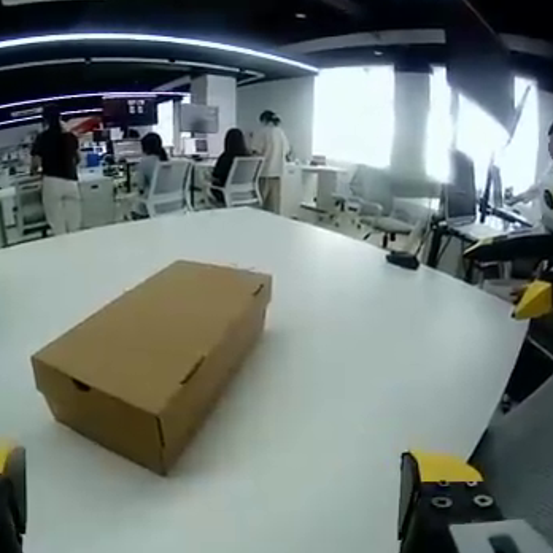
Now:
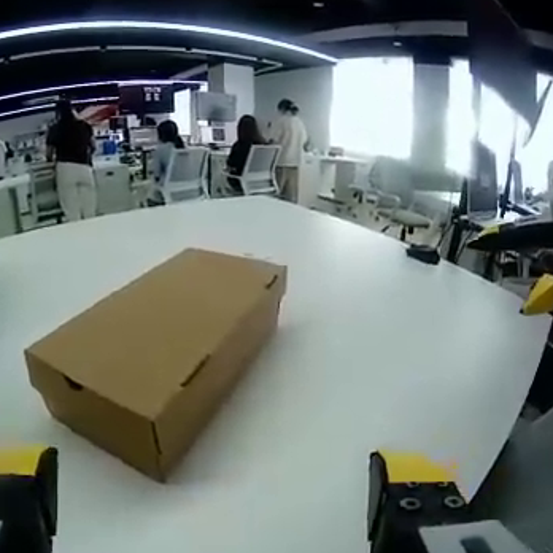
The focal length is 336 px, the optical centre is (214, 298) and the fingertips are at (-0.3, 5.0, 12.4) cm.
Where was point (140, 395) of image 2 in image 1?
[144, 393]
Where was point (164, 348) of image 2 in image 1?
[163, 352]
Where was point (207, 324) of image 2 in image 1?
[200, 330]
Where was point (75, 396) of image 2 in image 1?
[81, 397]
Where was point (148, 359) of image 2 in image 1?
[149, 362]
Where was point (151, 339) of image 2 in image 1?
[150, 344]
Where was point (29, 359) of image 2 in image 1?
[35, 365]
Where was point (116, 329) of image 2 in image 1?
[117, 336]
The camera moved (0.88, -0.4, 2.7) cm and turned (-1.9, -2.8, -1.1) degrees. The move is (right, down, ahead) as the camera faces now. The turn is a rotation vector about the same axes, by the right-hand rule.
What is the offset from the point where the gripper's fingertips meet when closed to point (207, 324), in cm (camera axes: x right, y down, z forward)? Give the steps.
In image 1: (200, 330)
Lens distortion: small
Corrected for the turn = (200, 330) rotated by (1.9, 2.8, 1.1) degrees = (216, 319)
Disparity in x = 216 − 207 = 9 px, too small to triangulate
Estimated depth ≈ 31.9 cm
Right of the camera = (x − centre x) × depth ÷ focal length = (207 − 214) × 31.9 ÷ 336 = -0.7 cm
Down from the camera = (y − centre y) × depth ÷ focal length = (324 − 298) × 31.9 ÷ 336 = 2.5 cm
From the fingertips = (right, down, depth) − fingertips = (-0.7, 2.5, 31.9) − (-0.3, 5.0, 12.4) = (-0.4, -2.5, 19.5) cm
Is that point where the fingertips would close? no
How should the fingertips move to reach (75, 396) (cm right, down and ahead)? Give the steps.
In image 1: (81, 397)
Lens distortion: significant, but it mostly cancels in the depth
Corrected for the turn = (81, 397) rotated by (1.9, 2.8, 1.1) degrees = (99, 381)
Disparity in x = 99 − 75 = 24 px
Pixels from centre = 99 − 214 = -115 px
Depth = (focal length × move right − pixels from centre × move ahead) ÷ disparity = (336 × 0.88 − (-115) × 2.7) ÷ 24 = (295.68 − (-310.5)) ÷ 24 = 606.18 ÷ 24 = 25.3 cm
Right of the camera ≈ -11.5 cm
Down from the camera ≈ 8.1 cm
From the fingertips = (right, down, depth) − fingertips = (-11.5, 8.1, 25.3) − (-0.3, 5.0, 12.4) = (-11.2, 3.1, 12.9) cm
Is that point where the fingertips would close? no
